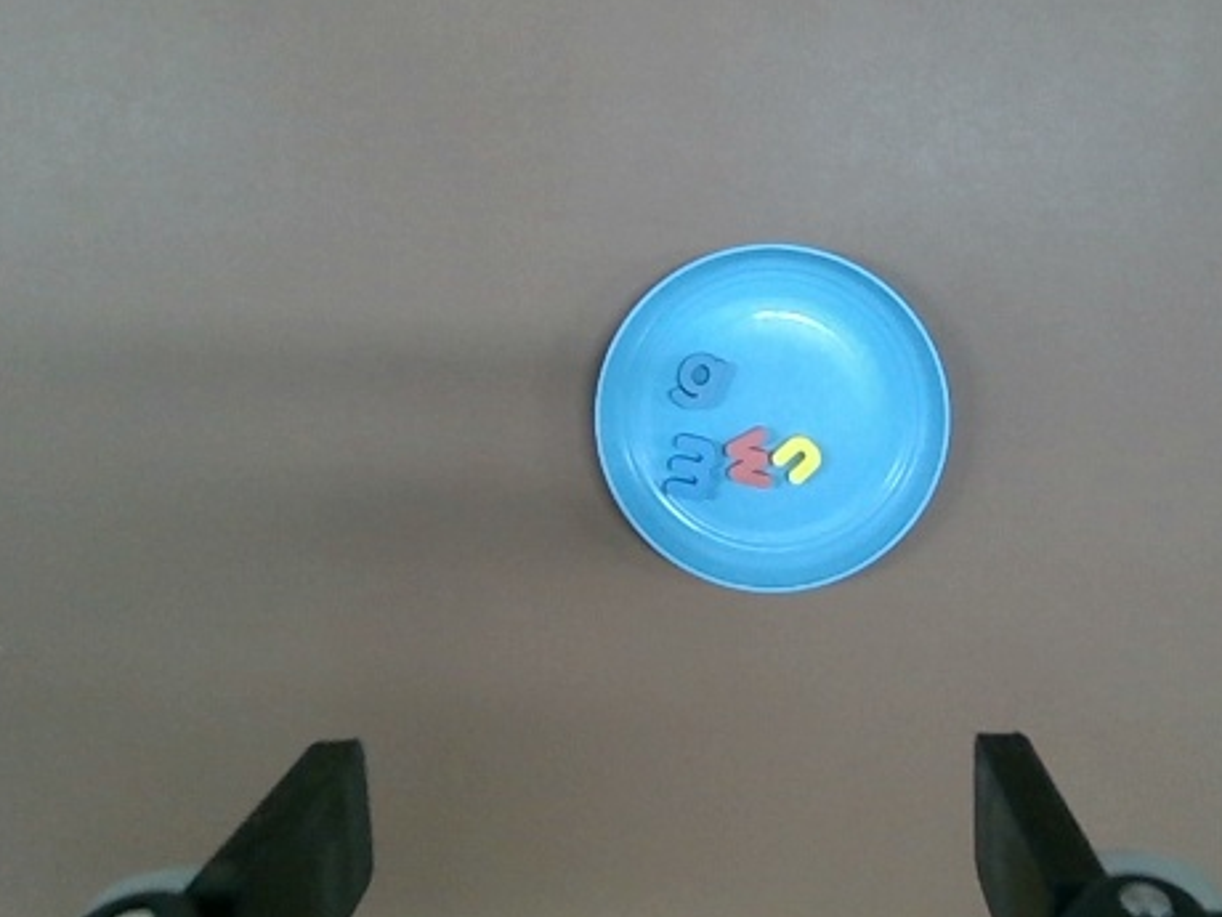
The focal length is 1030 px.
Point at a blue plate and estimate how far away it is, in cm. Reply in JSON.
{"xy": [774, 386], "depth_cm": 58.6}
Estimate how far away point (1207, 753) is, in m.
0.616
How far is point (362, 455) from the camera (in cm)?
60.4
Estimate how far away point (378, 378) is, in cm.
59.7
